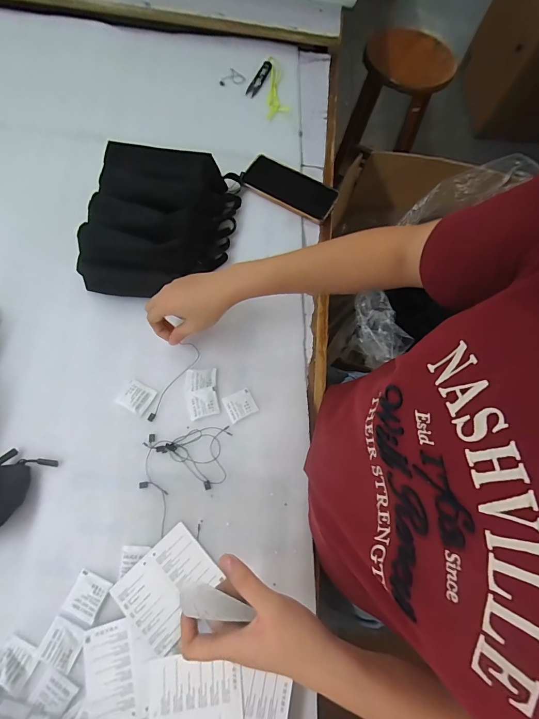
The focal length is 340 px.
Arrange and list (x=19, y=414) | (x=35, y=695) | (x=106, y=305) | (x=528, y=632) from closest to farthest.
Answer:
(x=528, y=632), (x=35, y=695), (x=19, y=414), (x=106, y=305)

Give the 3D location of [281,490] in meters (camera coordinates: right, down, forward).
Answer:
(0.015, 0.167, 0.433)

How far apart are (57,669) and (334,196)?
2.436 ft

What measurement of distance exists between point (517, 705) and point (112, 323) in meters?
0.525

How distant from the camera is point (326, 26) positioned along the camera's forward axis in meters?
0.757

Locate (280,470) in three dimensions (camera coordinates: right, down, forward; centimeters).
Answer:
(1.4, 14.4, 44.1)

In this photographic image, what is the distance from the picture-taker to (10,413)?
0.446 m

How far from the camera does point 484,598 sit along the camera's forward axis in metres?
0.181

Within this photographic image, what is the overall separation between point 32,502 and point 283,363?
1.180 feet

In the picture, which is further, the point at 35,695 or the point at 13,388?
the point at 13,388

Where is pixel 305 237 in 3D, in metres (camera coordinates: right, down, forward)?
(0.064, -0.216, 0.601)

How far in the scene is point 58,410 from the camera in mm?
451

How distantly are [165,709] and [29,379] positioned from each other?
0.407m

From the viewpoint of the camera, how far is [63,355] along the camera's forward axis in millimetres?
475

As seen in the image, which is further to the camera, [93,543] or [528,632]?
[93,543]

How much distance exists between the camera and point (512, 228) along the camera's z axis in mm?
237

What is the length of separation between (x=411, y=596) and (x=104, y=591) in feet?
1.115

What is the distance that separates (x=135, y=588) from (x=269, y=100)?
832 mm

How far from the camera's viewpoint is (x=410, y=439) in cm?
22.8

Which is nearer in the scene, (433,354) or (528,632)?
(528,632)

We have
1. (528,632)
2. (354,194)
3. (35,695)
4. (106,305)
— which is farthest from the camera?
(354,194)

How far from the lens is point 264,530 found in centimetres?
41.8

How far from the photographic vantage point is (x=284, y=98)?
701 millimetres
